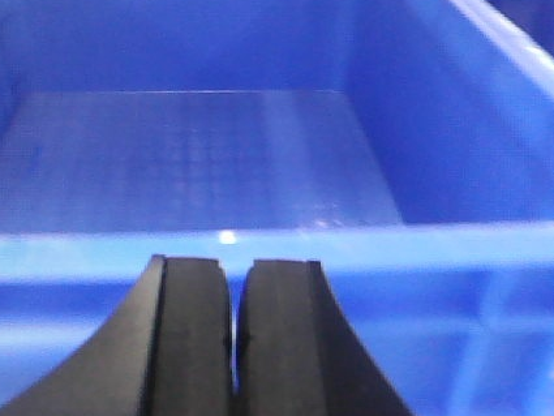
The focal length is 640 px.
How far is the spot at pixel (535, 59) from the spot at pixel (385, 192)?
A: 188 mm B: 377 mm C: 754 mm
A
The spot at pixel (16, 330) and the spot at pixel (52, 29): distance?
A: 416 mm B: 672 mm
A
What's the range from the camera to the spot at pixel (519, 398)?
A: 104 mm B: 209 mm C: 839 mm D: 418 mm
B
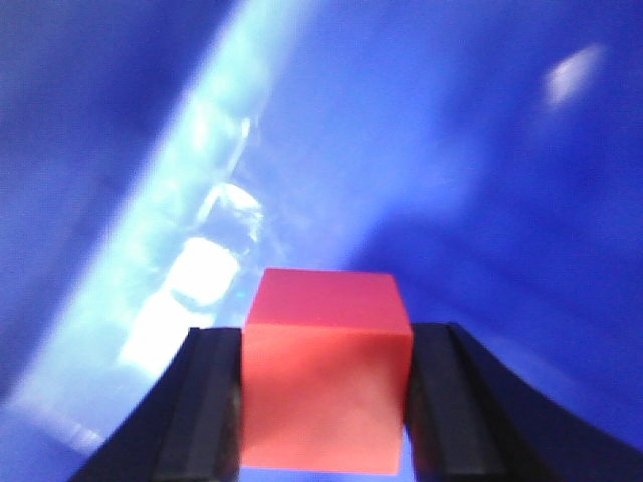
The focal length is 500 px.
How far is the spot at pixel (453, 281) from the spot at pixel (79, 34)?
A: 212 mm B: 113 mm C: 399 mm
A
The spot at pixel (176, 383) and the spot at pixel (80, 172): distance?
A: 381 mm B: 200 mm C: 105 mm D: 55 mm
B
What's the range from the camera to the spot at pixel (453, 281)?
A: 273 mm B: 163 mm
A
